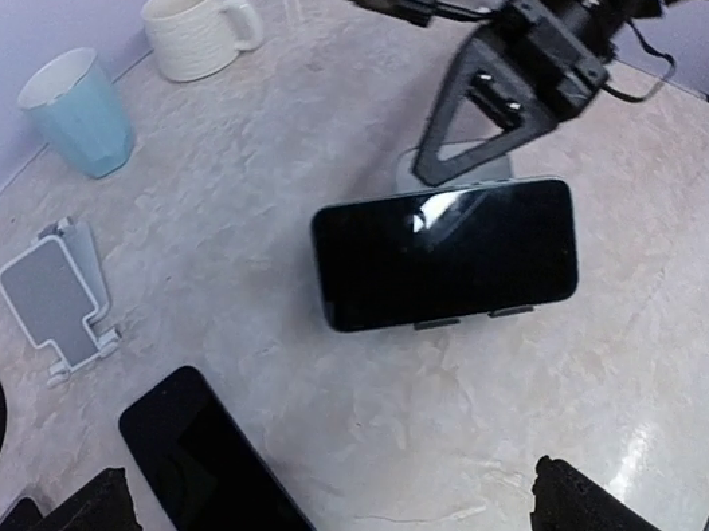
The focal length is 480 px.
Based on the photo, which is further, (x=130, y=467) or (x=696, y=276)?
(x=696, y=276)

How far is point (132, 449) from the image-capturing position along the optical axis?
0.269m

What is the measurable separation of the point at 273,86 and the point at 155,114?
13.1 centimetres

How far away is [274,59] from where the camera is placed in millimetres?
474

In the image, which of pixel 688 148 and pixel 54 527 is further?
pixel 688 148

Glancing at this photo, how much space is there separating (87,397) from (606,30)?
0.416 m

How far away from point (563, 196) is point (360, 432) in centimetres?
17.8

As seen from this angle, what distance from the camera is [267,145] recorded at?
40.4 centimetres

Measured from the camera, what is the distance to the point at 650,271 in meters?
0.300

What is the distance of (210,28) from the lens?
43.3 centimetres

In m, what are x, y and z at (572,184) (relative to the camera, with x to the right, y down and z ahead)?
(0.173, -0.064, 0.346)

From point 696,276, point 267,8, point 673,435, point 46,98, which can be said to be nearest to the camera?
point 673,435

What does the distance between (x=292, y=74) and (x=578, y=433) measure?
0.410 meters

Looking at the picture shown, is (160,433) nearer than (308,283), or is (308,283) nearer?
(160,433)

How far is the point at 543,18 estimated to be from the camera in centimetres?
19.5

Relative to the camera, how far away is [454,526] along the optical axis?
23.7 centimetres

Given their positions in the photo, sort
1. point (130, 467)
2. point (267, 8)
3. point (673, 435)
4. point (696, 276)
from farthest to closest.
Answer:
point (267, 8)
point (696, 276)
point (130, 467)
point (673, 435)

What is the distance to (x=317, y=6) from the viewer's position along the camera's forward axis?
1.732 feet

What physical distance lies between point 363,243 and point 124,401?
20.3 centimetres

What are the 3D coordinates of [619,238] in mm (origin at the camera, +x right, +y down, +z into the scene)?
(198, -20, 317)

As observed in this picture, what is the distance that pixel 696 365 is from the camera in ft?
0.856

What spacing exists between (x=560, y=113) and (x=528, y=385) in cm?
16.1

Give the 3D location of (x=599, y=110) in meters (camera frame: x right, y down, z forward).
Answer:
(0.229, -0.143, 0.386)
